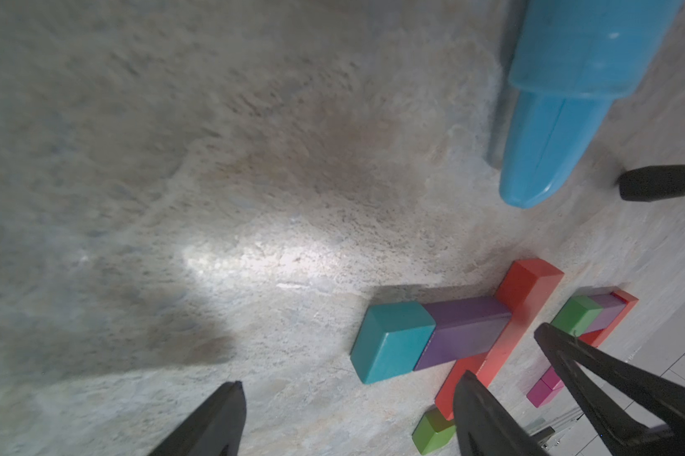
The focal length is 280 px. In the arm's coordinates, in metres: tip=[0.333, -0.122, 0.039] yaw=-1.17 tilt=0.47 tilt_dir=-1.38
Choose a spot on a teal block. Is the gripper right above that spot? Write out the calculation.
Teal block: at (394, 339)
Where the gripper would land: (323, 332)
Offset right in the image: about 0.024 m
Offset up in the image: about -0.002 m
Image right, in the arm's axes = (cos(yaw), sin(yaw)) = (cos(-1.17), sin(-1.17)) = (0.390, -0.921)
Image up, in the arm's axes = (-sin(yaw), cos(yaw)) = (0.921, 0.390)
Move = offset right * image right + offset up * image up = 0.024 * (0.390, -0.921) + (-0.002) * (0.921, 0.390) = (0.008, -0.023) m
Goal = tip + move = (0.333, -0.122) + (0.008, -0.023) = (0.341, -0.145) m
Distance to move = sqrt(0.008^2 + (-0.023)^2) = 0.024 m
Lined up (within 0.02 m)? 0.024 >= 0.02, so no
